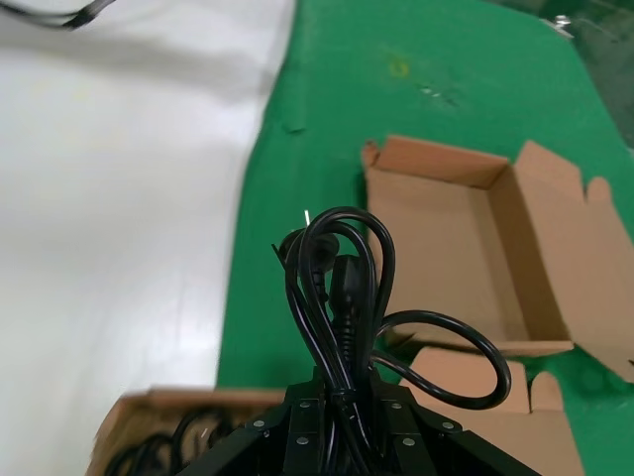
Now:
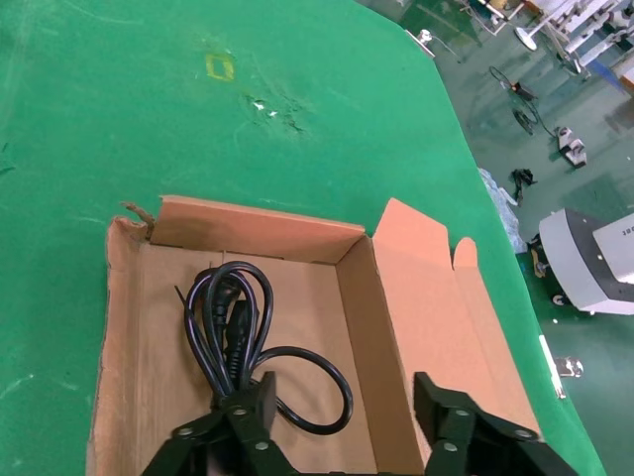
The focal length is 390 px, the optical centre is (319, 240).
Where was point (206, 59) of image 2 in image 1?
[389, 63]
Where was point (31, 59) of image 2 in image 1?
[304, 74]
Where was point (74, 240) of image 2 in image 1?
[336, 165]
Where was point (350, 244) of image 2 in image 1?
[497, 171]
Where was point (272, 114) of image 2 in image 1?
[435, 95]
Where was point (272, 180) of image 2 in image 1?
[440, 137]
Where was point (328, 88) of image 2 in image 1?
[475, 74]
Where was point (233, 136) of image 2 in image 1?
[412, 110]
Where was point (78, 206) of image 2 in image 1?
[335, 149]
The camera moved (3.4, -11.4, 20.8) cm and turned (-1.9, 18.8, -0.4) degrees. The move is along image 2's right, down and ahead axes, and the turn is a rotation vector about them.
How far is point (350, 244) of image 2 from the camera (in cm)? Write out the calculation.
In image 1: (497, 171)
Lens distortion: small
Without the rotation = (497, 171) rotated by (1.9, -18.8, 0.4) degrees = (359, 165)
Parallax in y = 165 − 244 = -79 px
Pixels from centre = 165 − 240 = -75 px
Depth = (focal length × move down − pixels from centre × move ahead) ÷ parallax = (390 × (-11.4) − (-75) × 20.8) ÷ (-79) = (-4446 − (-1560)) ÷ (-79) = -2886 ÷ (-79) = 36.5 cm
